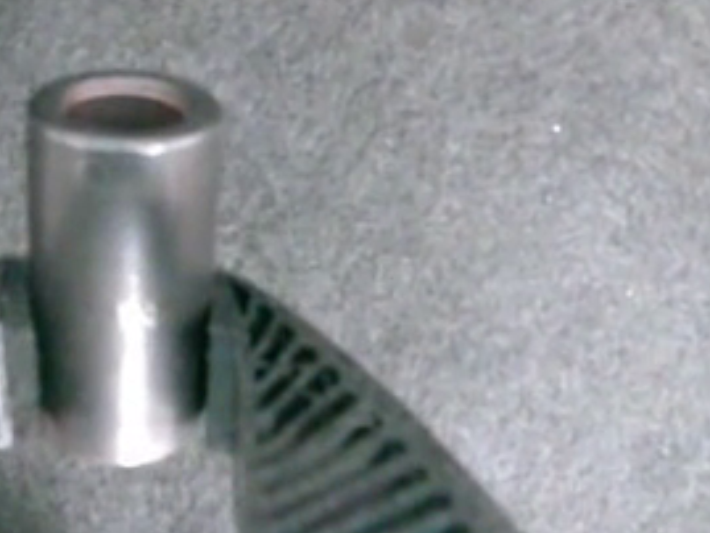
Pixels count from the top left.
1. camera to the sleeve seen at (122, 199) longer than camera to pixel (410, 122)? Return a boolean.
false
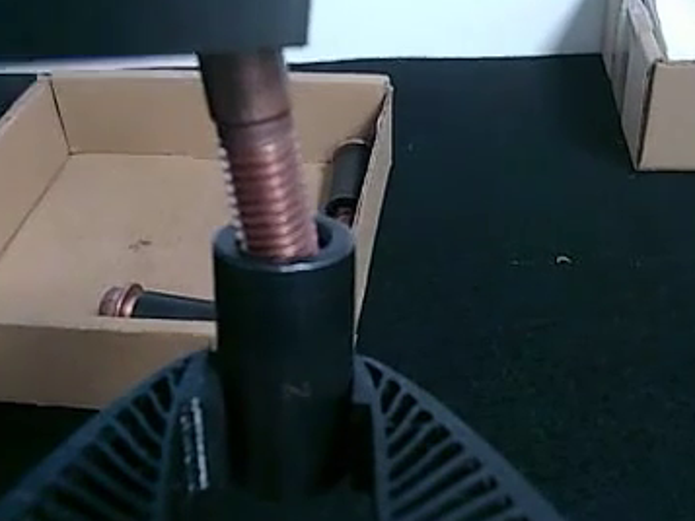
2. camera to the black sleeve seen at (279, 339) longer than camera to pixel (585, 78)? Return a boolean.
false
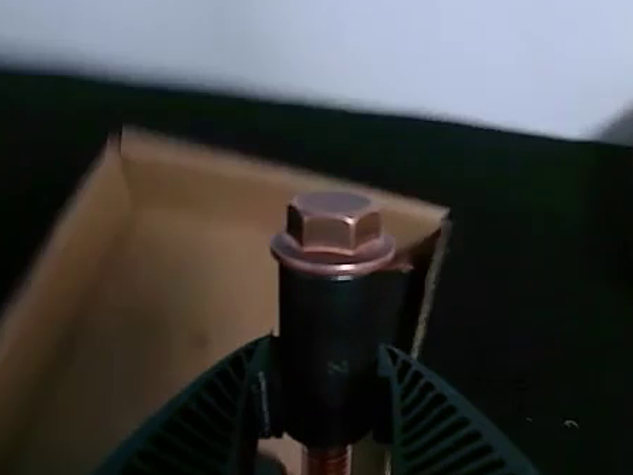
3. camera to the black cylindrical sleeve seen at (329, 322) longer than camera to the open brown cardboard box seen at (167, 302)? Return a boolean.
false
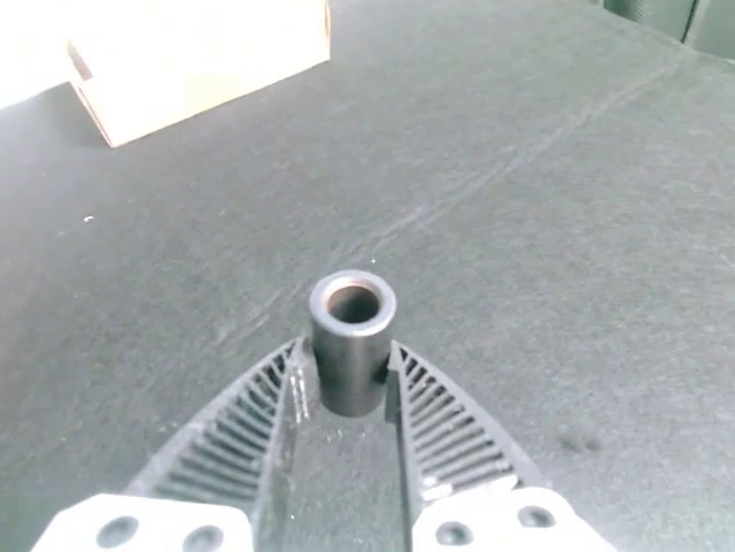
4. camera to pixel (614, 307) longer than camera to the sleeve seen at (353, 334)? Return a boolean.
true
